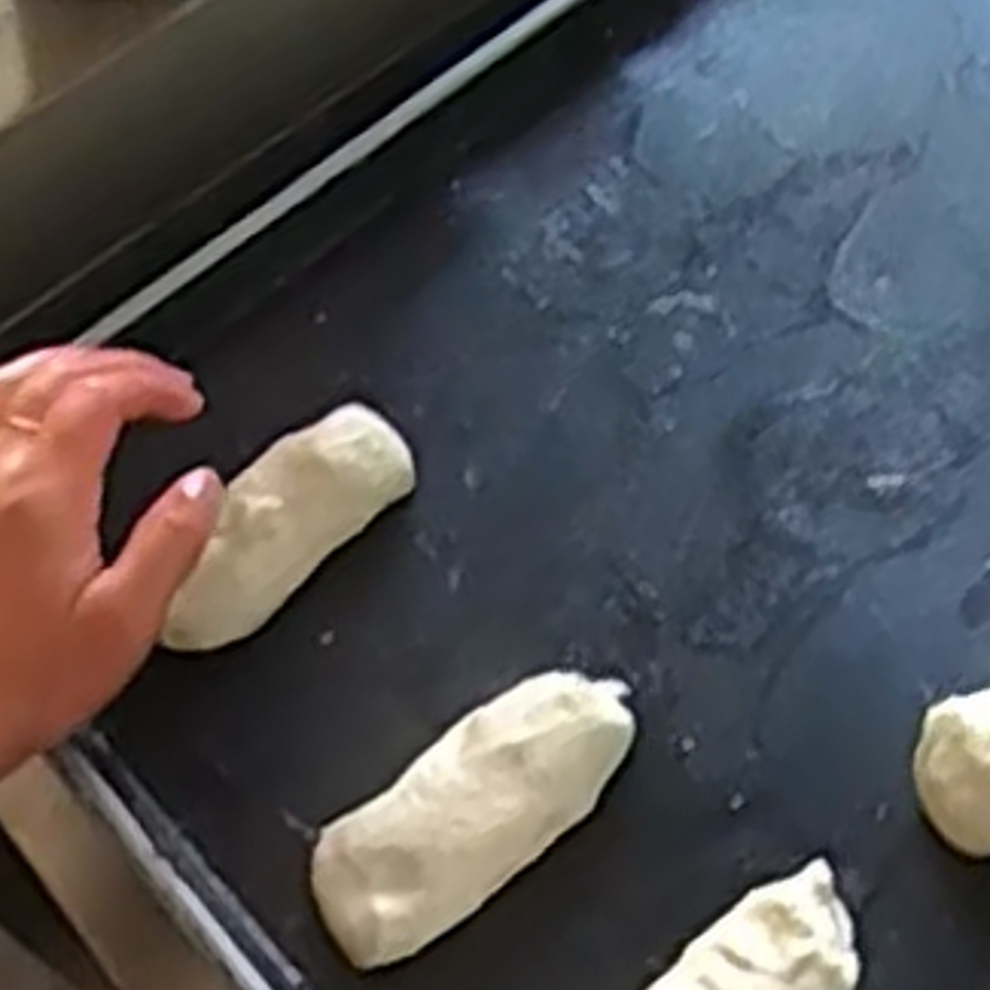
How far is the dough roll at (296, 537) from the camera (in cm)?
57.1
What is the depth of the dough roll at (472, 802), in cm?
52.0
